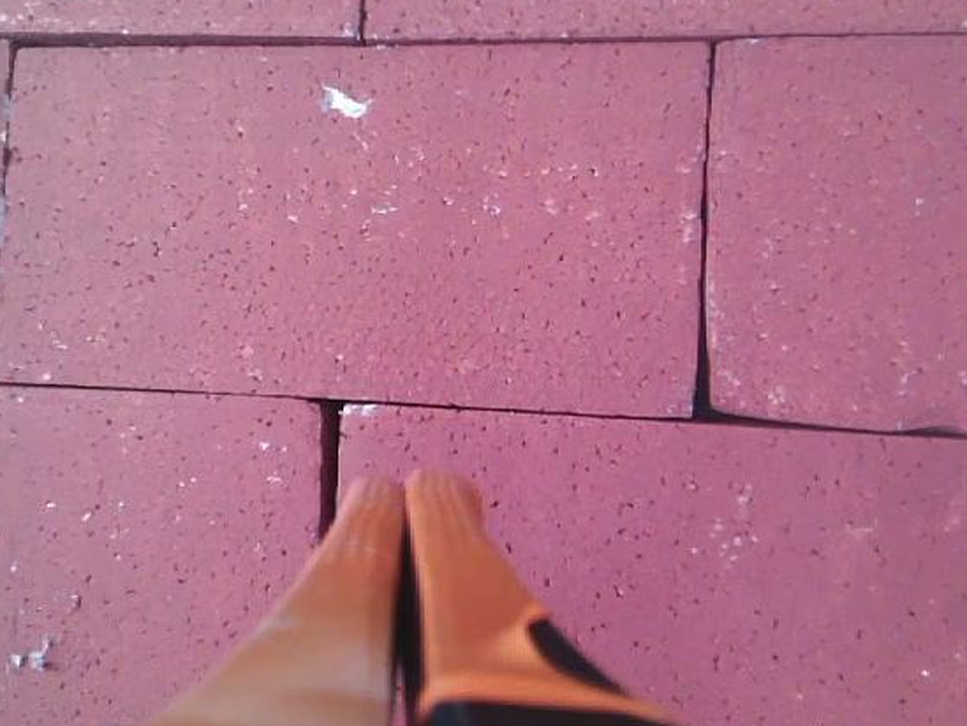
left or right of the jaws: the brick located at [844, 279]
It's right for the brick located at [844, 279].
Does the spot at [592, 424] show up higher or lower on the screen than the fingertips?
In the picture, the spot at [592, 424] appears higher than the fingertips.
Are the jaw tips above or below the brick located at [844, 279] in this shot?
The jaw tips appear below the brick located at [844, 279] in the shot.
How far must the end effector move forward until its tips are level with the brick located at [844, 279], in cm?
Looks like 14.4 cm.
